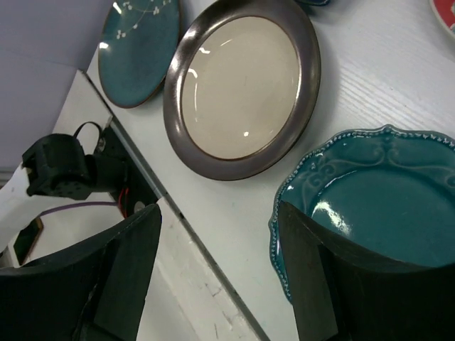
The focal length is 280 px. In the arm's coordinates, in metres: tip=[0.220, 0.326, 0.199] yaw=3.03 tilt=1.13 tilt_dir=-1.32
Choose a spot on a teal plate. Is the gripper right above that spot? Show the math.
Teal plate: at (370, 206)
Where the gripper would land: (323, 208)
Gap right in the picture ≈ 0.043 m
Gap up in the picture ≈ 0.001 m
Picture right, in the arm's axes = (cos(yaw), sin(yaw)) = (cos(3.03), sin(3.03)) = (-0.994, 0.111)
Picture up, in the arm's axes = (-sin(yaw), cos(yaw)) = (-0.111, -0.994)
Move = gap right × picture right + gap up × picture up = 0.043 × (-0.994, 0.111) + 0.001 × (-0.111, -0.994) = (-0.043, 0.004) m
Goal = tip + move = (0.220, 0.326) + (-0.043, 0.004) = (0.177, 0.330) m
Distance to move = √((-0.043)² + 0.004²) = 0.043 m
Lined up (within 0.02 m)? 0.043 ≥ 0.02, so no
